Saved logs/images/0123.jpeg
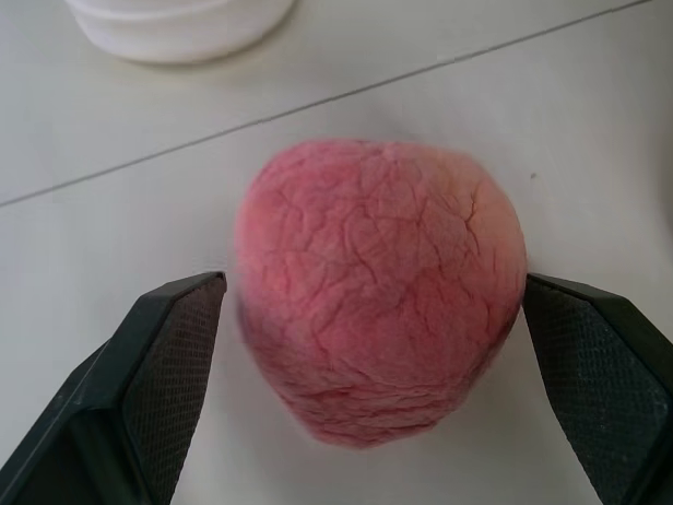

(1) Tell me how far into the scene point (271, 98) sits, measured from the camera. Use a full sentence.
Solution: Seen from the camera, point (271, 98) lies at a depth of 16.7 centimetres.
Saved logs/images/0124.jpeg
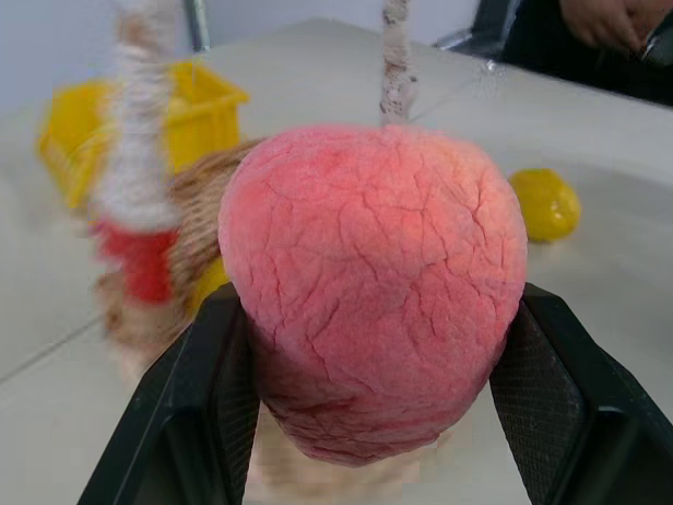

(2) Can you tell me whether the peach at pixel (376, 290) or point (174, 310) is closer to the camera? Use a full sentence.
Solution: Looking at the peach at pixel (376, 290) and point (174, 310), the camera sits closer to the peach at pixel (376, 290).
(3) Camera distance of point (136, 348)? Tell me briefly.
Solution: The image puts point (136, 348) at a depth of 16.2 centimetres.
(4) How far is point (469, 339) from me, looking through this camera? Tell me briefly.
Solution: Point (469, 339) has a depth from the camera of 7.1 centimetres.
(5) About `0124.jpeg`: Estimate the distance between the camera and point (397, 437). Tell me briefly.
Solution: Point (397, 437) appears at a camera distance of 7.9 centimetres.
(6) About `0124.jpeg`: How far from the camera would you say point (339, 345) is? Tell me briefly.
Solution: From the lens, point (339, 345) is about 7.0 centimetres away.
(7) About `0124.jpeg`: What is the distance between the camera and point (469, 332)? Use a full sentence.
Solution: From where the picture was taken, point (469, 332) is about 7.1 centimetres away.
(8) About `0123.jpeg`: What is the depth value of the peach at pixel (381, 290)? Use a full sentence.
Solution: From the look of it, the peach at pixel (381, 290) is 7.2 centimetres from the camera.
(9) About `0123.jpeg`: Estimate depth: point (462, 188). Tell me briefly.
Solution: The distance between the lens and point (462, 188) is 7.9 centimetres.
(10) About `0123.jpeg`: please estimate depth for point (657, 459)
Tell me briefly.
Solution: Point (657, 459) sits 5.9 centimetres from the camera.
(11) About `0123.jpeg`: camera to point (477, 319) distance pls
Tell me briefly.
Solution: Measured from the camera, point (477, 319) is 7.6 centimetres away.
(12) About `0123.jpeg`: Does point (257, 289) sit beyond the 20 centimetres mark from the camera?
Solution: No
